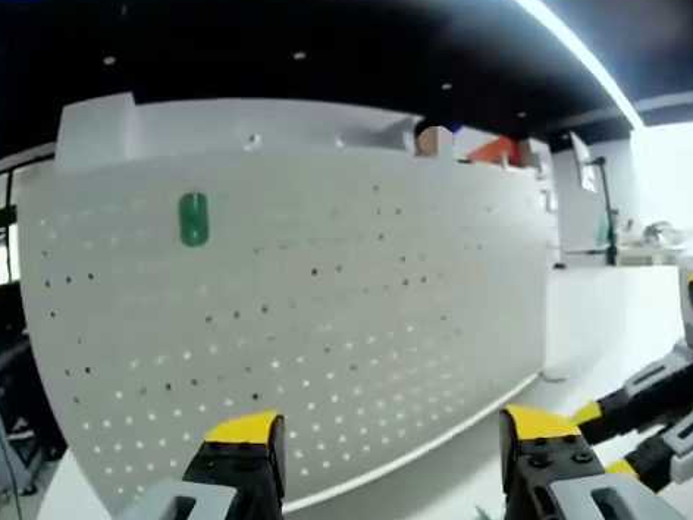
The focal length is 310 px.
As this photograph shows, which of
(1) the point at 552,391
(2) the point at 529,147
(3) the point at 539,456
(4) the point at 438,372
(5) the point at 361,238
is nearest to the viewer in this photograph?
(3) the point at 539,456

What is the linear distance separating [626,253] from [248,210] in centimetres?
338.3

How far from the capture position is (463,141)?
3.602 metres

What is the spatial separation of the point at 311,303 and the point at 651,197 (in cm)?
524.4

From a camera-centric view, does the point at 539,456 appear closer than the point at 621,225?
Yes

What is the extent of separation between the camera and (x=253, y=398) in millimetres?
261

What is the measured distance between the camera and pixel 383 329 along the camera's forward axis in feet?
1.054

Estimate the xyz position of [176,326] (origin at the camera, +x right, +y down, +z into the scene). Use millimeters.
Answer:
(-145, 54, 232)

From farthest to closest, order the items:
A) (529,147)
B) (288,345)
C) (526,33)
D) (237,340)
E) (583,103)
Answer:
(529,147), (583,103), (526,33), (288,345), (237,340)

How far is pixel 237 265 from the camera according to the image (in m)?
0.257

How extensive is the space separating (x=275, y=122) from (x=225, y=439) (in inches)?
114.43

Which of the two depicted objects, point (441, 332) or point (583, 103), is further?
point (583, 103)

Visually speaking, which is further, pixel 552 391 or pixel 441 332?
pixel 552 391

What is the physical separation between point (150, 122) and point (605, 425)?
307.9cm

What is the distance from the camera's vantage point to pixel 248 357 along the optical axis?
0.850 feet

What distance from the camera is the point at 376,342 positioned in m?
0.317

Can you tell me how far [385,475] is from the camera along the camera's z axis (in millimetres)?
312

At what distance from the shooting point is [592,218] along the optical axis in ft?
11.874

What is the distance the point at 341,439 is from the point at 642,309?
93.3cm

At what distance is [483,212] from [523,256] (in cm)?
11.9

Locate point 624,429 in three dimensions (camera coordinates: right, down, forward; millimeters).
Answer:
(174, 111, 117)

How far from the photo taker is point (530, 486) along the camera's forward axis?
0.049 meters

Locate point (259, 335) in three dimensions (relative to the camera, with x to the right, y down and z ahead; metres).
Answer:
(-0.079, 0.066, 0.264)
